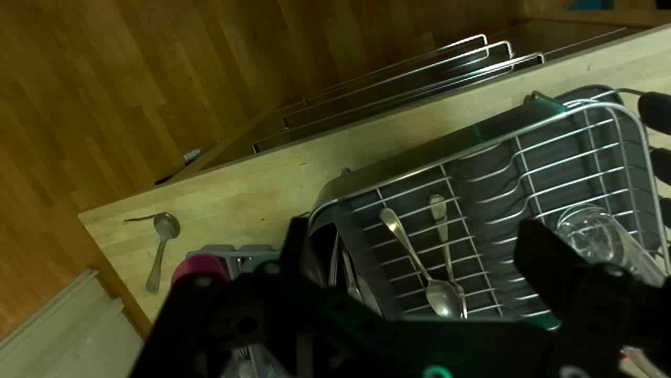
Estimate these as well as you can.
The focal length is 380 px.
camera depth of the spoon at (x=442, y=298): 0.53 metres.
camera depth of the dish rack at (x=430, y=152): 0.45 metres.
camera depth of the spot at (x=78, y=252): 1.92 metres.
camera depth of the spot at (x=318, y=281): 0.44 metres.
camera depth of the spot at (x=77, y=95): 1.59 metres.
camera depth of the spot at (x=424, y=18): 1.26 metres.
